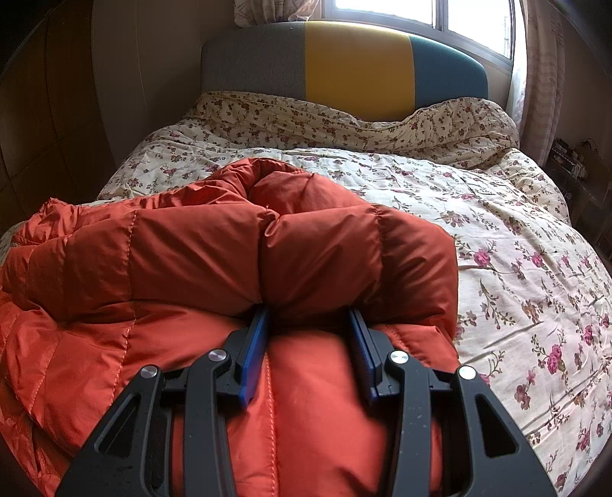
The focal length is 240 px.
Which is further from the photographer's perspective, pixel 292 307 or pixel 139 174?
pixel 139 174

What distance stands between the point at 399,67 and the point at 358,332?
0.885m

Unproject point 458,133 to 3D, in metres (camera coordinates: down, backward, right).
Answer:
(-0.457, -0.655, 0.574)

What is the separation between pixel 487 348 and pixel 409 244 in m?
0.100

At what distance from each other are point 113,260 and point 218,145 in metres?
0.640

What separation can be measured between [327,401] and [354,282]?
0.177 feet

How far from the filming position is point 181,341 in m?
0.086

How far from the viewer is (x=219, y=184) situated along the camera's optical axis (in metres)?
0.150

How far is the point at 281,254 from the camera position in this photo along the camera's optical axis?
10.4 cm

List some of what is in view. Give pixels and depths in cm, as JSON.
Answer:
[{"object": "floral quilt", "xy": [497, 237], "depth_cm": 18.8}]

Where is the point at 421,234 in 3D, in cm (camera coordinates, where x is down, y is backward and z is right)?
(-1.0, -11.1, 6.0)

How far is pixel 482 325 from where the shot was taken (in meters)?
0.125

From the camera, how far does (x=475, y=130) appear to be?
2.042 ft

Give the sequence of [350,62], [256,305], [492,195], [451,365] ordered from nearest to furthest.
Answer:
[451,365], [256,305], [492,195], [350,62]

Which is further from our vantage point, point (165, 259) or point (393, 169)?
point (393, 169)

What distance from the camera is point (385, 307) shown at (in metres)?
0.106

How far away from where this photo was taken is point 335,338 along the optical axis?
0.103 metres

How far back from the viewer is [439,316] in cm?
9.7
